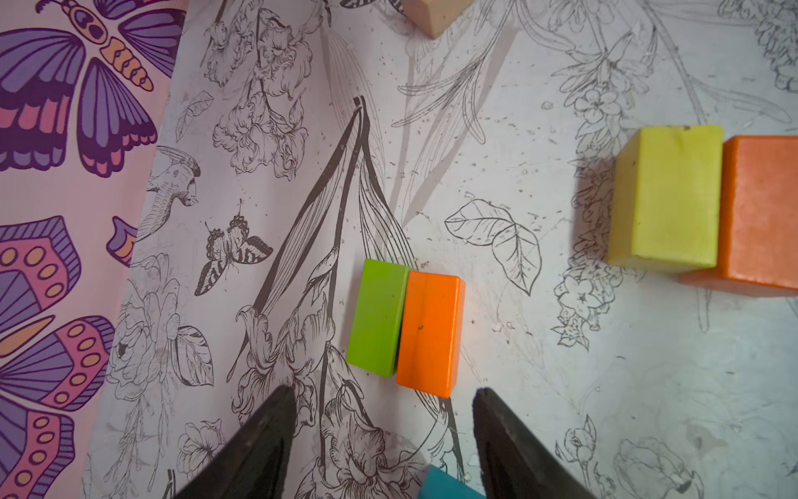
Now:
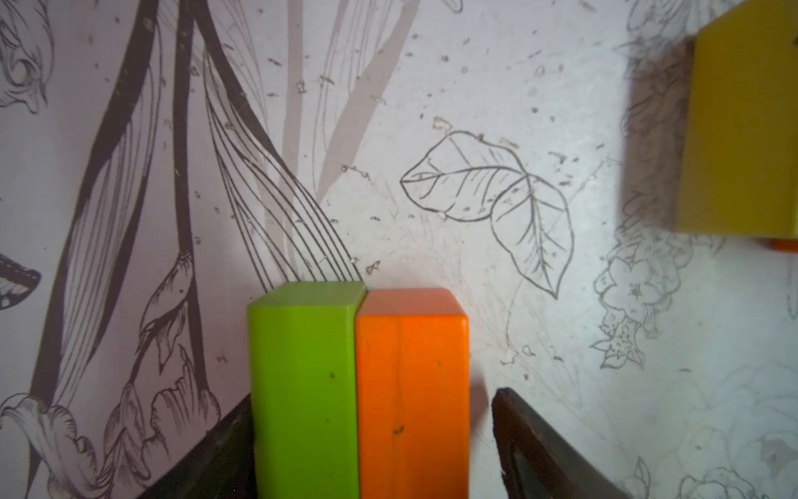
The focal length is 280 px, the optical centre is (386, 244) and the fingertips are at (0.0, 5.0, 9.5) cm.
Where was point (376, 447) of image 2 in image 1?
[409, 334]
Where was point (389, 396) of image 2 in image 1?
[418, 311]
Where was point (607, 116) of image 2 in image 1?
[563, 196]
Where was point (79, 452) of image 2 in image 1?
[265, 340]
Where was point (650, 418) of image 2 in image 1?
[595, 387]
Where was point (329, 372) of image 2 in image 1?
[392, 294]
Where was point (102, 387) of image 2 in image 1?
[284, 309]
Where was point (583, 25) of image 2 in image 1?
[550, 150]
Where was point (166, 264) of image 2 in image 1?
[326, 251]
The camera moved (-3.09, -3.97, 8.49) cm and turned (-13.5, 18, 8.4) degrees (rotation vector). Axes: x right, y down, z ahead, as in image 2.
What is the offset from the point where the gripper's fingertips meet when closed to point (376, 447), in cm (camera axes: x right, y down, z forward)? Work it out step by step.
In image 1: (409, 334)
Lens distortion: small
Without the rotation = (409, 334) rotated by (13.5, -18, -8.4) degrees = (329, 268)
Disparity in y = 268 - 447 = -179 px
Pixels from centre = 268 - 244 = 24 px
Depth = (focal length × move down - pixels from centre × move ahead) / disparity = (280 × (-3.97) - 24 × 8.49) / (-179) = (-1111.6 - 203.76) / (-179) = -1315.36 / (-179) = 7.3 cm
Right of the camera ≈ -0.2 cm
Down from the camera ≈ 5.0 cm
Offset = (right, down, depth) - fingertips = (-0.2, 5.0, 7.3) - (0.0, 5.0, 9.5) = (-0.2, 0.0, -2.2) cm
Between the fingers? maybe
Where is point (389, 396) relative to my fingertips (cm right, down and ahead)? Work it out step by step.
In image 1: (418, 311)
Lens distortion: small
Without the rotation = (418, 311) rotated by (13.5, -18, -8.4) degrees = (334, 245)
Disparity in y = 245 - 396 = -151 px
Pixels from centre = 245 - 244 = 1 px
Depth = (focal length × move down - pixels from centre × move ahead) / disparity = (280 × (-3.97) - 1 × 8.49) / (-151) = (-1111.6 - 8.49) / (-151) = -1120.09 / (-151) = 7.4 cm
Right of the camera ≈ 0.1 cm
Down from the camera ≈ 3.8 cm
Offset = (right, down, depth) - fingertips = (0.1, 3.8, 7.4) - (0.0, 5.0, 9.5) = (0.1, -1.2, -2.1) cm
Between the fingers? no
